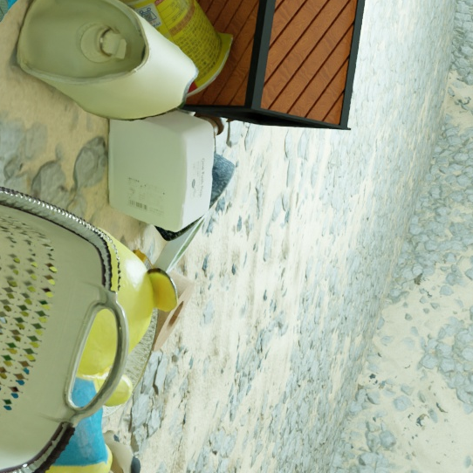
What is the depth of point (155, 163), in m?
0.763
